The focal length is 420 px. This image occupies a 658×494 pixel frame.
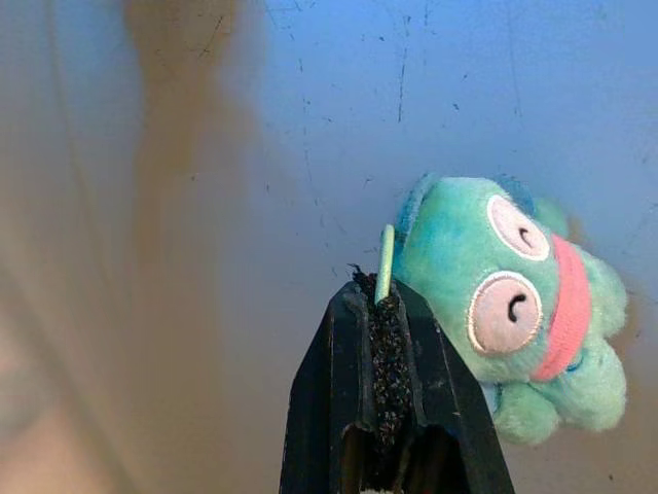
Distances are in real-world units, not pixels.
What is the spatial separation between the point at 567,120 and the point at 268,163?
5.56 inches

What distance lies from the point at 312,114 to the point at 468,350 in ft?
0.460

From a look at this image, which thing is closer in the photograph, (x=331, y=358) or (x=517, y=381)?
(x=331, y=358)

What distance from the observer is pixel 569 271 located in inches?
4.59

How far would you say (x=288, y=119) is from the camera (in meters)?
0.212

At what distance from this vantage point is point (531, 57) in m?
0.147

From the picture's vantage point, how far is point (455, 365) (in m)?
0.078

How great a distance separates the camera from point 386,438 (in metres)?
0.068

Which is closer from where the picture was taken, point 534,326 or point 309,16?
point 534,326

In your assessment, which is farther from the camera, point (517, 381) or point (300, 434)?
point (517, 381)

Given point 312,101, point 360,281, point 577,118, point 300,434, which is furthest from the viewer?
point 312,101

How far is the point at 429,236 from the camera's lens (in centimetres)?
11.5

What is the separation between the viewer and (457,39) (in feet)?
0.519

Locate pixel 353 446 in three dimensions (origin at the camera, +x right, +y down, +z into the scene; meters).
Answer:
(0.004, 0.032, 0.066)

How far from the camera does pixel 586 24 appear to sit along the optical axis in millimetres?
136

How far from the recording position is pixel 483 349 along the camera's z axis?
10.7 cm

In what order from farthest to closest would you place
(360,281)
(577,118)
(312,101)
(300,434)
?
(312,101)
(577,118)
(360,281)
(300,434)

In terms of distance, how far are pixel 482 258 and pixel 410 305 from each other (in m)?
0.029

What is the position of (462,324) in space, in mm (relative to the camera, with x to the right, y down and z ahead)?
(33, 21, 104)

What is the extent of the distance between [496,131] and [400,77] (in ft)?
0.149

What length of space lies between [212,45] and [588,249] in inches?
8.00

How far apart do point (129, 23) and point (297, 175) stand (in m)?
0.142

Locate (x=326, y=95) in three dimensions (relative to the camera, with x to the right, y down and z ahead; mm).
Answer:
(-1, -69, 197)
